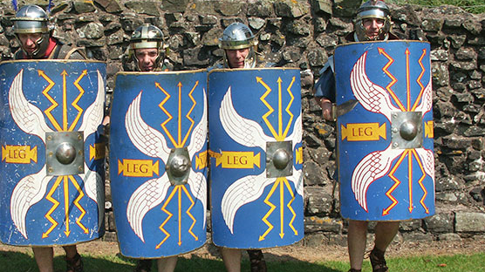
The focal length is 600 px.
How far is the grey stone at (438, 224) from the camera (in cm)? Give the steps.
Opposite edges: (423, 222), (453, 222)
True size ≈ 26.3 cm
Size in the image = 453 − 423 = 30 px
Depth = focal length × true size ÷ size in the image = 600 × 26.3 ÷ 30 = 526.0 cm
